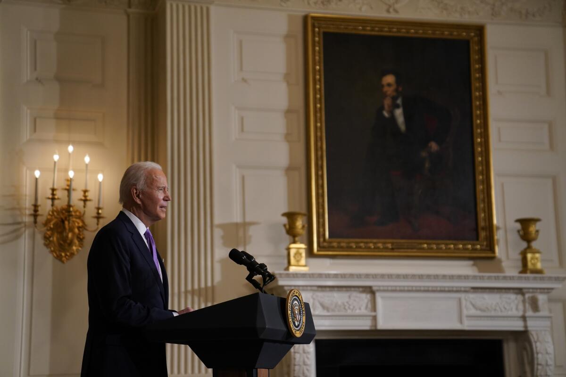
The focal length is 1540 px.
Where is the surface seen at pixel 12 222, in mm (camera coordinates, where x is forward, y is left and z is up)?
(11773, 2064, -261)

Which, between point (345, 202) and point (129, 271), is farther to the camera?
point (345, 202)

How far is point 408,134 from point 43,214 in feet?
10.7

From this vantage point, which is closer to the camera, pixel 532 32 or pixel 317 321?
pixel 317 321

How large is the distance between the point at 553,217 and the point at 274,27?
117 inches

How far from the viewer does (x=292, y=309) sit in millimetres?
5465

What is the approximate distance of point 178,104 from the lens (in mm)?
12312

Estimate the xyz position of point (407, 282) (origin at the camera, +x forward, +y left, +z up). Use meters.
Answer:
(11.91, -0.96, -0.73)

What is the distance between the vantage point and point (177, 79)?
12406mm

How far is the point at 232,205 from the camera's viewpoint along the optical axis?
12320mm

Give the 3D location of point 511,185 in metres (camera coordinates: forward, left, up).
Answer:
(13.44, -1.99, 0.02)

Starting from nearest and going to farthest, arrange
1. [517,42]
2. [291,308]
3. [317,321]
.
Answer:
[291,308] → [317,321] → [517,42]

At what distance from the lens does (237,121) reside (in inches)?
498

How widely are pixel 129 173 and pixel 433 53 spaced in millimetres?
7464

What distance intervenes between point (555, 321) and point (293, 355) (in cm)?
276

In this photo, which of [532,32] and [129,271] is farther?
[532,32]

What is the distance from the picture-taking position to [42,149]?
39.8ft

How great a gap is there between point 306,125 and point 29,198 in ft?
7.96

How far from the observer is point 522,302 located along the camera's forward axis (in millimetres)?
12344

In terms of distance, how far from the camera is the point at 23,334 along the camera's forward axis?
11500mm

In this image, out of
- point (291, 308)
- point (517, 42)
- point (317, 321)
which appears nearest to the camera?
point (291, 308)

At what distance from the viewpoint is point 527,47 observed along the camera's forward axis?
14.1m

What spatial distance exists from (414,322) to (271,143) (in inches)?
76.5
